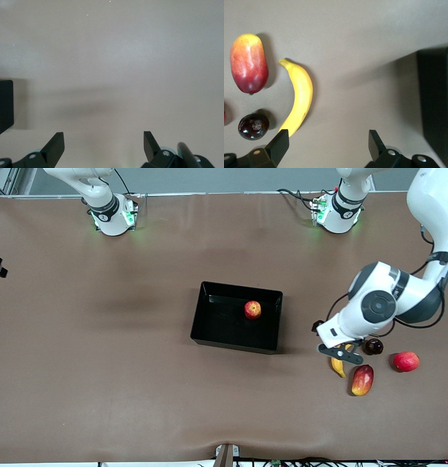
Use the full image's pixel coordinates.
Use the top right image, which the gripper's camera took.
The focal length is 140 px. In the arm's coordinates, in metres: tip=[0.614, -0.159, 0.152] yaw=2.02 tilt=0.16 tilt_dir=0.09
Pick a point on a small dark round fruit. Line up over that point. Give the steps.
Small dark round fruit: pixel (253, 126)
Going straight down, the gripper lands at: (336, 96)
Error right in the image ~ -0.180 m
Error up in the image ~ -0.053 m
Image right, in the arm's axes = (cos(yaw), sin(yaw)) = (cos(2.02), sin(2.02)) = (-0.434, 0.901)
Image up, in the arm's axes = (-sin(yaw), cos(yaw)) = (-0.901, -0.434)
Move = error right * image right + error up * image up = -0.180 * (-0.434, 0.901) + (-0.053) * (-0.901, -0.434) = (0.126, -0.139) m
Target = tip + move = (0.614, -0.159) + (0.126, -0.139) = (0.740, -0.298) m
Distance to move = sqrt(0.126**2 + (-0.139)**2) = 0.188 m
Already lined up (within 0.02 m)? 0.188 >= 0.02, so no
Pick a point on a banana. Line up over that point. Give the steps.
Banana: pixel (299, 96)
Going straight down, the gripper lands at: (336, 96)
Error right in the image ~ -0.075 m
Error up in the image ~ 0.012 m
Image right, in the arm's axes = (cos(yaw), sin(yaw)) = (cos(2.02), sin(2.02)) = (-0.434, 0.901)
Image up, in the arm's axes = (-sin(yaw), cos(yaw)) = (-0.901, -0.434)
Move = error right * image right + error up * image up = -0.075 * (-0.434, 0.901) + 0.012 * (-0.901, -0.434) = (0.022, -0.073) m
Target = tip + move = (0.614, -0.159) + (0.022, -0.073) = (0.636, -0.232) m
Distance to move = sqrt(0.022**2 + (-0.073)**2) = 0.076 m
Already lined up (within 0.02 m)? 0.076 >= 0.02, so no
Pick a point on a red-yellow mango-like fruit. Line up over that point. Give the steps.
Red-yellow mango-like fruit: pixel (249, 63)
Going straight down, the gripper lands at: (336, 96)
Error right in the image ~ -0.160 m
Error up in the image ~ 0.084 m
Image right, in the arm's axes = (cos(yaw), sin(yaw)) = (cos(2.02), sin(2.02)) = (-0.434, 0.901)
Image up, in the arm's axes = (-sin(yaw), cos(yaw)) = (-0.901, -0.434)
Move = error right * image right + error up * image up = -0.160 * (-0.434, 0.901) + 0.084 * (-0.901, -0.434) = (-0.006, -0.181) m
Target = tip + move = (0.614, -0.159) + (-0.006, -0.181) = (0.608, -0.340) m
Distance to move = sqrt((-0.006)**2 + (-0.181)**2) = 0.181 m
Already lined up (within 0.02 m)? 0.181 >= 0.02, so no
